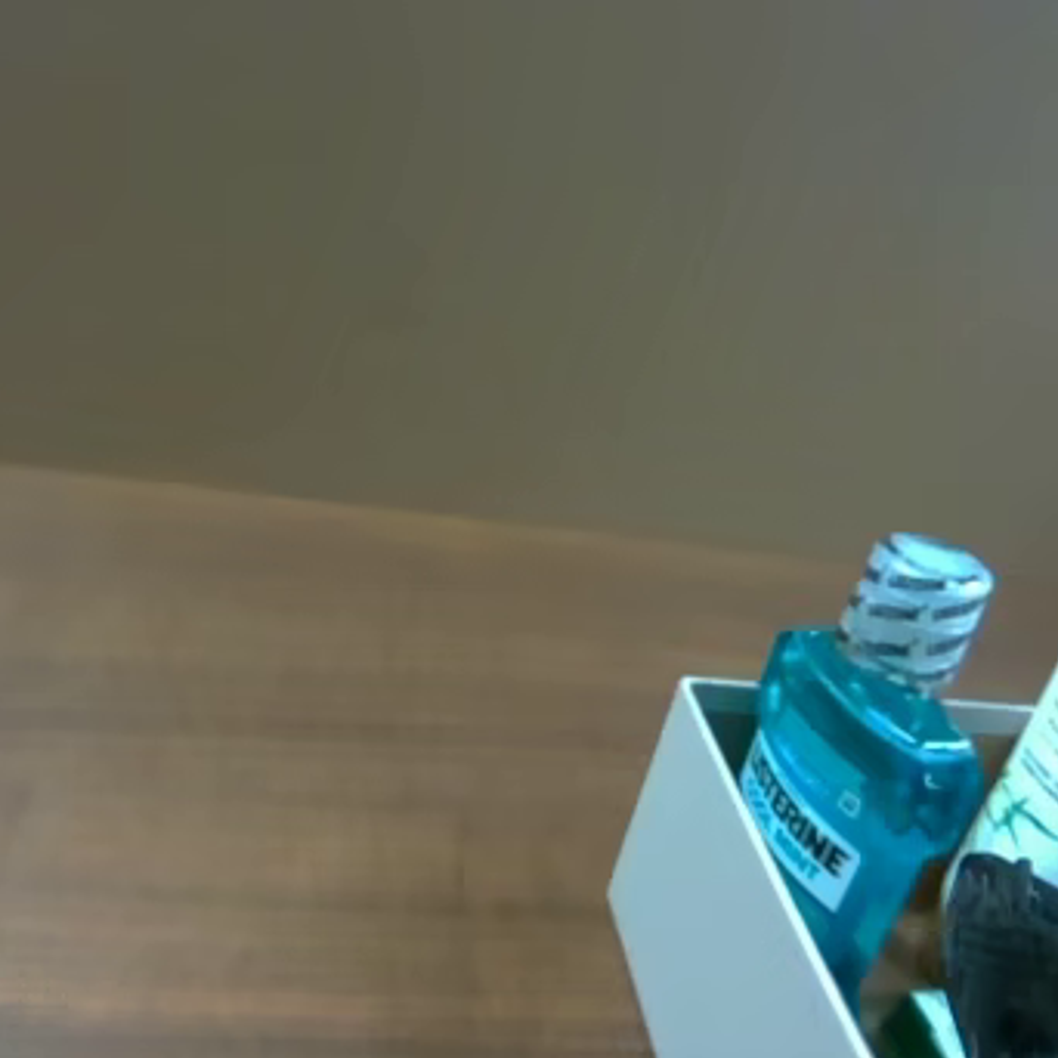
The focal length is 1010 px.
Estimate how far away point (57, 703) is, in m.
0.419
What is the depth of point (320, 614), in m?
0.516
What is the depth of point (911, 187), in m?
0.566
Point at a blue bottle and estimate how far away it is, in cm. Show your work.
Location: (858, 778)
Endpoints: (757, 742), (981, 791)
Size in the image = sqrt((981 - 757)^2 + (791 - 742)^2) = 229 px
Physical size ≈ 6.4 cm
Distance = focal length * physical size / size in the image = 1010 * 6.4 / 229 = 28.2 cm
